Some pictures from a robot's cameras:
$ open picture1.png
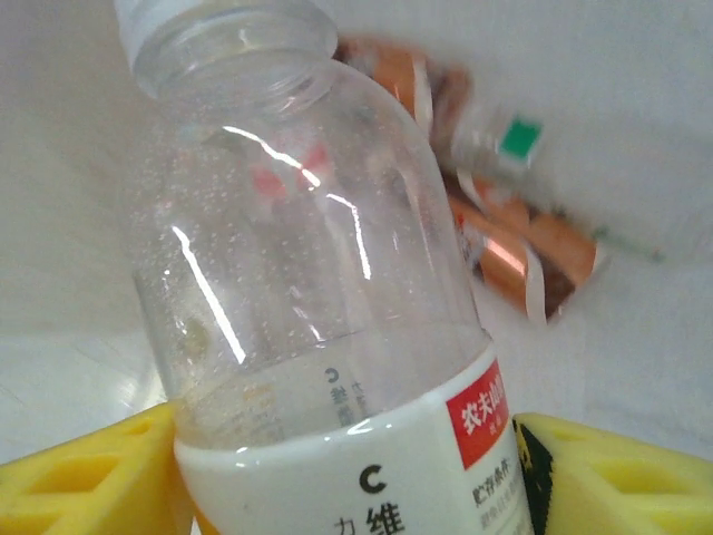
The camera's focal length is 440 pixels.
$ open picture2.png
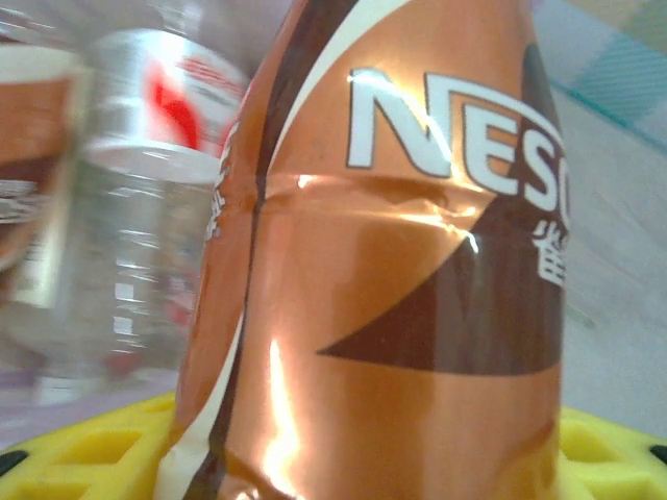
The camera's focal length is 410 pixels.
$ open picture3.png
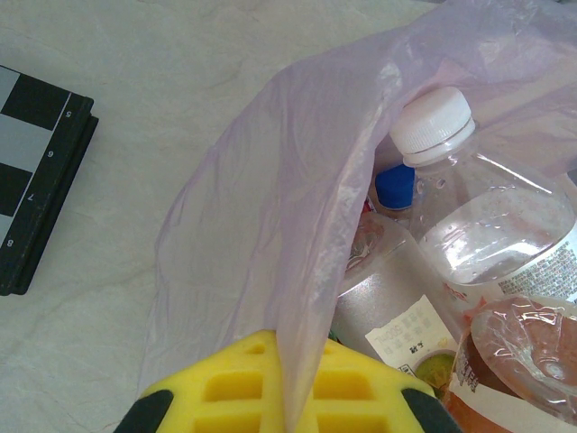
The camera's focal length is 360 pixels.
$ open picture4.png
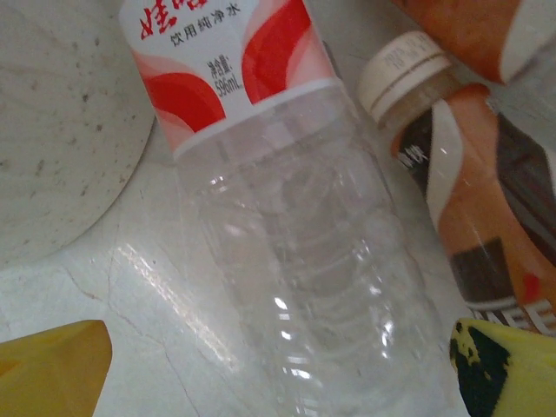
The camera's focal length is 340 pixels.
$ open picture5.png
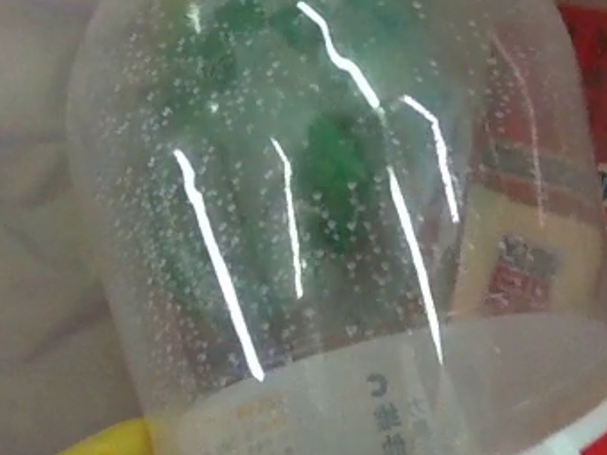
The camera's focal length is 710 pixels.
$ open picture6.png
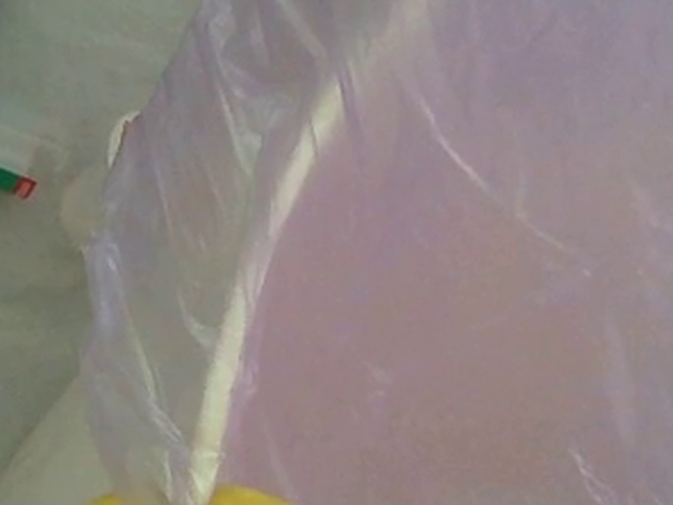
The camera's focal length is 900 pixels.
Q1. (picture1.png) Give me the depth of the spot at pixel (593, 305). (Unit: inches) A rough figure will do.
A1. 11

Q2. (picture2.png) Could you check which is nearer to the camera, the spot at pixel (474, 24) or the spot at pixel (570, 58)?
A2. spot at pixel (474, 24)

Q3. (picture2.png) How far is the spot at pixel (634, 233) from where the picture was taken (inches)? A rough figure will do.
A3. 18

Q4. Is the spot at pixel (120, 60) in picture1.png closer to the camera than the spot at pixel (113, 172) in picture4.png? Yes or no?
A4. no

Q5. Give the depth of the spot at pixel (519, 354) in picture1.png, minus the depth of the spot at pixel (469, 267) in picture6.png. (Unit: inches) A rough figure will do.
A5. 4

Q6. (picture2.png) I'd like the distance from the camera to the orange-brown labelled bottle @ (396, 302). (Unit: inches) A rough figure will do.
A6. 2

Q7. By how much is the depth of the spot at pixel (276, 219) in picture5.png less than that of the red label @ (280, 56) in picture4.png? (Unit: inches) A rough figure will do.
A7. 1

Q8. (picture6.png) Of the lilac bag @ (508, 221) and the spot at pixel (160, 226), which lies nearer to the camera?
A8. spot at pixel (160, 226)

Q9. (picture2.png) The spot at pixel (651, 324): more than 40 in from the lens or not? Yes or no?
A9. no

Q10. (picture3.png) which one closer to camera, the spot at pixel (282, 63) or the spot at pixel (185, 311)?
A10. spot at pixel (185, 311)

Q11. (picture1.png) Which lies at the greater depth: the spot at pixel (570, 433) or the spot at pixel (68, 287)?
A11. spot at pixel (68, 287)

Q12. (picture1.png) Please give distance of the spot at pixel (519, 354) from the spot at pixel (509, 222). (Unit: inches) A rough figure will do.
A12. 4

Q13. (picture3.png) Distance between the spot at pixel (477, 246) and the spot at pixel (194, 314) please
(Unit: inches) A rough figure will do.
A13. 11

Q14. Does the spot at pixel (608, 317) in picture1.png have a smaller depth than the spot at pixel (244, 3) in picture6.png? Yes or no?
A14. no

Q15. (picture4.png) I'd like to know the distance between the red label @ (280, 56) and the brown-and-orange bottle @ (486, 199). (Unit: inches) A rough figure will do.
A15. 3

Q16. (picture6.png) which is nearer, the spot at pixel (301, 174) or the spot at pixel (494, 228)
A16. spot at pixel (301, 174)

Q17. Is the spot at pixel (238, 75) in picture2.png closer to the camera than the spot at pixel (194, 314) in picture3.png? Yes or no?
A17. yes

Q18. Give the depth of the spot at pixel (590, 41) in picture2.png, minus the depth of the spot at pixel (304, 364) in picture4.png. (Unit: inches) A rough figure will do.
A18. 12

